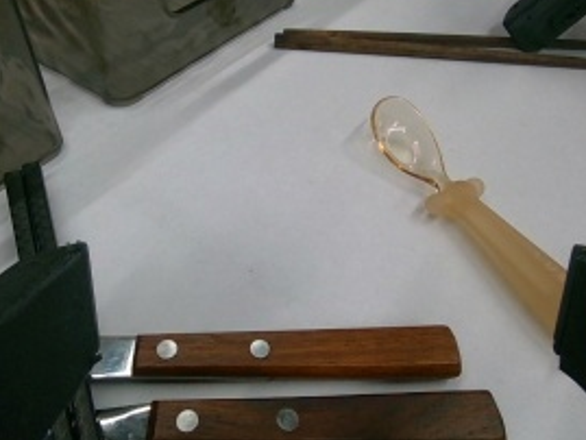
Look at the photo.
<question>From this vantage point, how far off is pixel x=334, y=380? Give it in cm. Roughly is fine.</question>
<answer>~14 cm</answer>
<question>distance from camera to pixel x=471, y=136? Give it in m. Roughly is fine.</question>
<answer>~0.23 m</answer>
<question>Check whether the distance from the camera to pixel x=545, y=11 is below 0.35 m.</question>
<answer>yes</answer>
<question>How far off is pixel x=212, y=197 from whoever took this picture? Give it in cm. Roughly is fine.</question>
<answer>~19 cm</answer>
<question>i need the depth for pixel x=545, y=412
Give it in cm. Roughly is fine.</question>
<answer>~15 cm</answer>
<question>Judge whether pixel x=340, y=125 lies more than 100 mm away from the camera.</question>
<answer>yes</answer>
